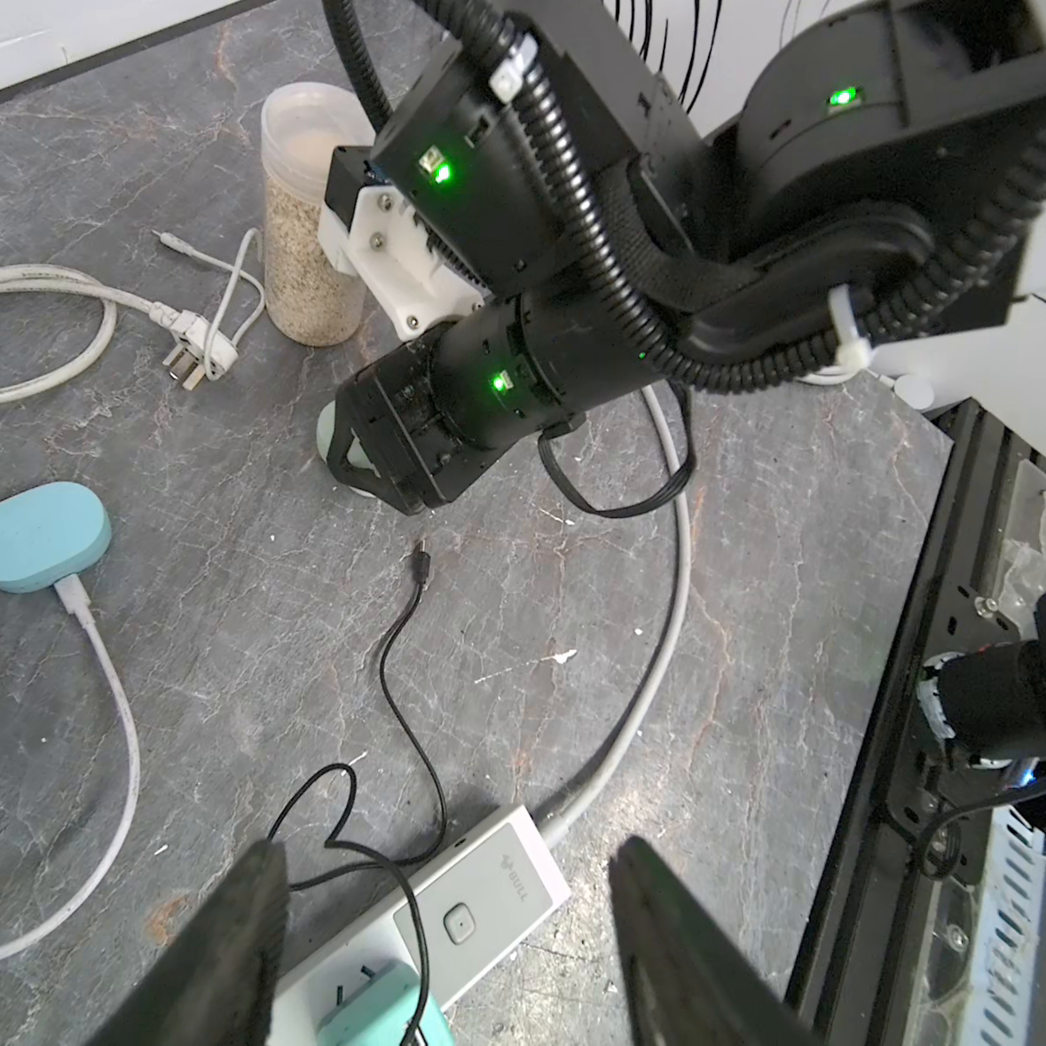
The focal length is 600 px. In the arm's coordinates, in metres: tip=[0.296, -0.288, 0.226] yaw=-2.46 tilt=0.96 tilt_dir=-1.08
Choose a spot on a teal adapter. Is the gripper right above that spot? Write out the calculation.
Teal adapter: pixel (383, 1004)
Spot straight below the gripper: (328, 843)
Gap right in the image: about 0.022 m
Gap up in the image: about -0.052 m
Image right, in the arm's axes = (cos(yaw), sin(yaw)) = (cos(-2.46), sin(-2.46)) = (-0.777, -0.630)
Image up, in the arm's axes = (-sin(yaw), cos(yaw)) = (0.630, -0.777)
Move = gap right * image right + gap up * image up = 0.022 * (-0.777, -0.630) + (-0.052) * (0.630, -0.777) = (-0.050, 0.027) m
New position = tip + move = (0.296, -0.288) + (-0.050, 0.027) = (0.246, -0.261) m
Length of the move = sqrt((-0.050)^2 + 0.027^2) = 0.057 m
Lined up (within 0.02 m)? 0.057 >= 0.02, so no
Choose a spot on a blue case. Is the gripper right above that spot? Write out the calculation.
Blue case: pixel (37, 534)
Spot straight below the gripper: (328, 843)
Gap right in the image: about -0.149 m
Gap up in the image: about 0.125 m
Image right, in the arm's axes = (cos(yaw), sin(yaw)) = (cos(-2.46), sin(-2.46)) = (-0.777, -0.630)
Image up, in the arm's axes = (-sin(yaw), cos(yaw)) = (0.630, -0.777)
Move = gap right * image right + gap up * image up = -0.149 * (-0.777, -0.630) + 0.125 * (0.630, -0.777) = (0.195, -0.003) m
New position = tip + move = (0.296, -0.288) + (0.195, -0.003) = (0.491, -0.291) m
Length of the move = sqrt(0.195^2 + (-0.003)^2) = 0.195 m
Lined up (within 0.02 m)? 0.195 >= 0.02, so no
